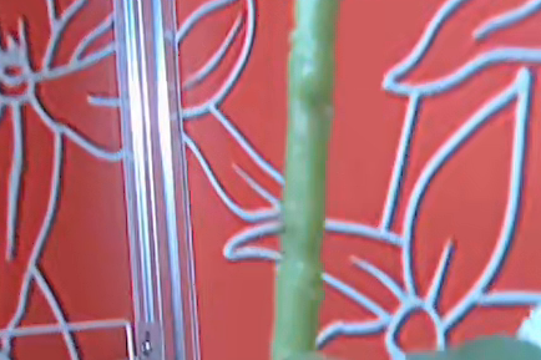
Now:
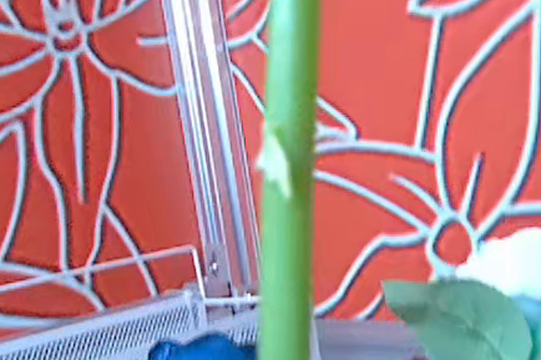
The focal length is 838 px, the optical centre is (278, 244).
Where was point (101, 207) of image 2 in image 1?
[30, 267]
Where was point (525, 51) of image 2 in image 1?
[507, 133]
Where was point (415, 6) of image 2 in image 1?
[391, 83]
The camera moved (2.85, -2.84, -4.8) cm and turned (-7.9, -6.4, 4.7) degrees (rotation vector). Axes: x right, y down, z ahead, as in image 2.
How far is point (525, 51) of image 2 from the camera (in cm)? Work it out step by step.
In image 1: (507, 133)
Lens distortion: small, but non-square pixels can throw off triangulation
Estimated depth ~ 49.4 cm
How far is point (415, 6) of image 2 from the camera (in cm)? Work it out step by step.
In image 1: (391, 83)
Lens distortion: small, but non-square pixels can throw off triangulation
Estimated depth ~ 54.9 cm
